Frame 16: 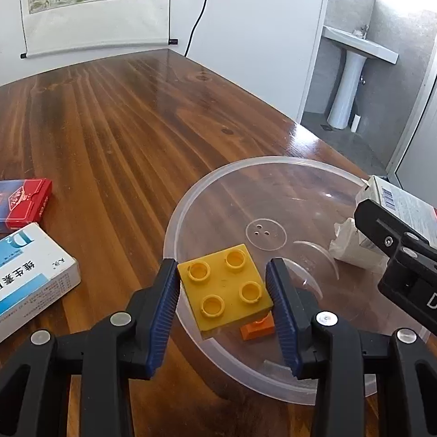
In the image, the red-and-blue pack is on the left.
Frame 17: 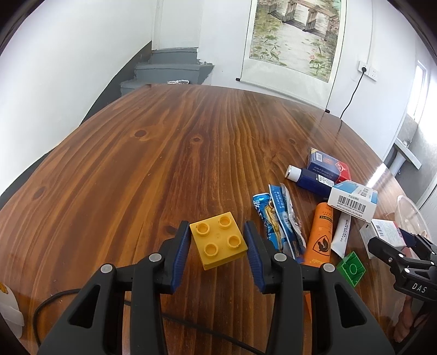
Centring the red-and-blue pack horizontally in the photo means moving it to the left.
